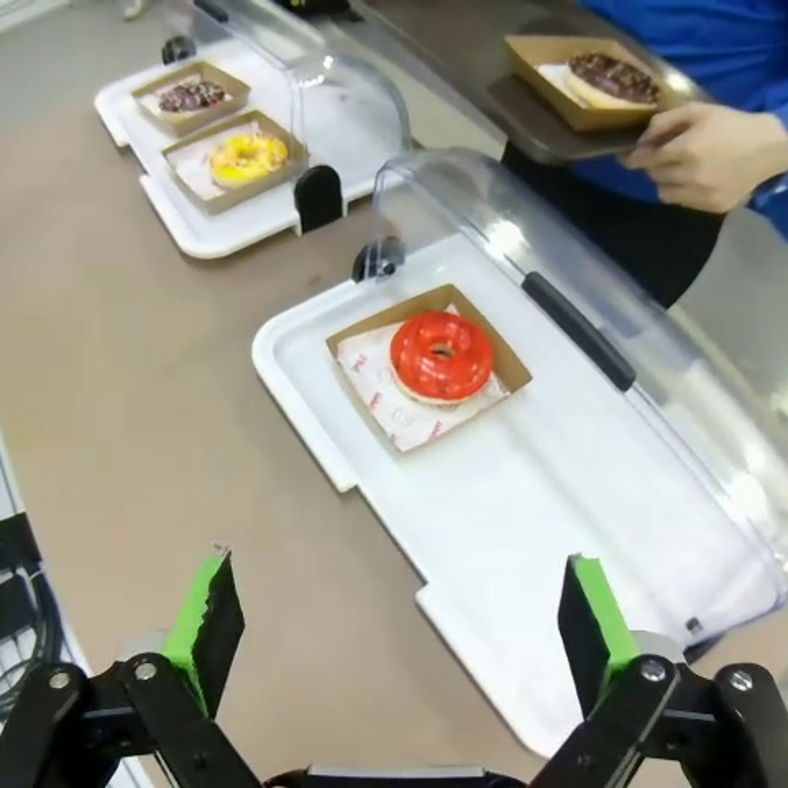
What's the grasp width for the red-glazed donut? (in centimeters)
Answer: 9.1
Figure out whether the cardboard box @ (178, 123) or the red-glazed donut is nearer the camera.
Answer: red-glazed donut
